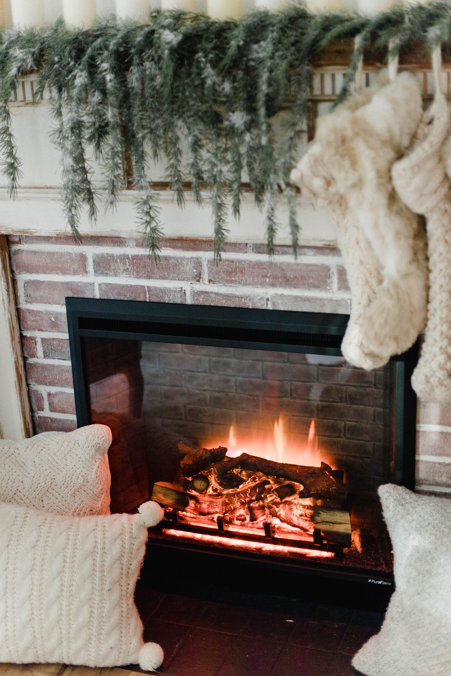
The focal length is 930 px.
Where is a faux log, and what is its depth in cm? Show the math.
Position in the image: (290, 473)
Edges: (213, 465), (345, 489)
Apparent span = √((345 − 213)² + (489 − 465)²) = 134 px
Real span ≈ 27.3 cm
Distance = focal length × real span / apparent span = 930 × 27.3 / 134 = 189.5 cm
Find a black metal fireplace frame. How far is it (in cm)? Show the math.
Position in the image: (247, 338)
Edges: (65, 300), (414, 416)
Apparent span = √((414 − 65)² + (416 − 300)²) = 368 px
Real span ≈ 69.7 cm
Distance = focal length × real span / apparent span = 930 × 69.7 / 368 = 176.1 cm
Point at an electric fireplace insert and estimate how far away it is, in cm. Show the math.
Position in the image: (247, 431)
Edges: (71, 341), (412, 487)
Apparent span = √((412 − 71)² + (487 − 341)²) = 371 px
Real span ≈ 75.0 cm
Distance = focal length × real span / apparent span = 930 × 75.0 / 371 = 188.0 cm
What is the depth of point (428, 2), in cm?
152.7
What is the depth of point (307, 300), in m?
1.710
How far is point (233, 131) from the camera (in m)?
1.571
